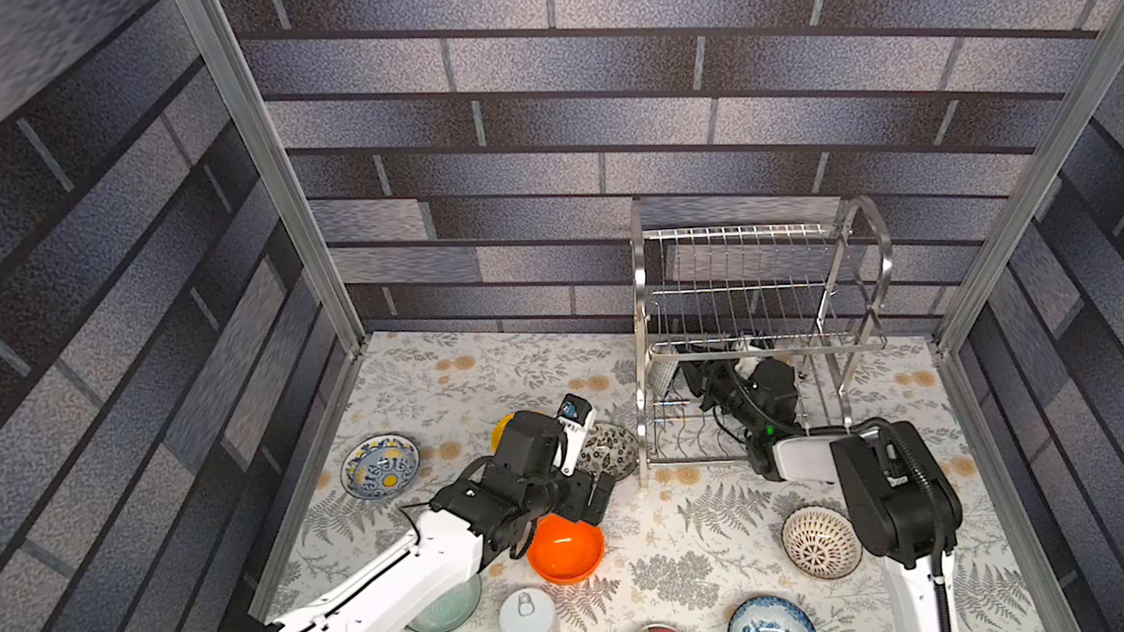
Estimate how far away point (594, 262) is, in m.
1.148
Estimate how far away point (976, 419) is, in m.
1.172
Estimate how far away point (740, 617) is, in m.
0.848
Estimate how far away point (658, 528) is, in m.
0.975
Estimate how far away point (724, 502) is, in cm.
100.5
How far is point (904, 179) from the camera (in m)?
1.022
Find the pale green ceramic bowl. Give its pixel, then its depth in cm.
(449, 611), 87.8 cm
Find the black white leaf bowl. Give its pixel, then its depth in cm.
(612, 448), 104.4 cm
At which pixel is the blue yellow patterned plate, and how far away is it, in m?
(381, 465), 1.036 m
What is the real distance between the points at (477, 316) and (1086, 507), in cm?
107.2
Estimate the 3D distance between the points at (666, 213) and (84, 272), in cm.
78.8
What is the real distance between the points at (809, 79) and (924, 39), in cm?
15.7
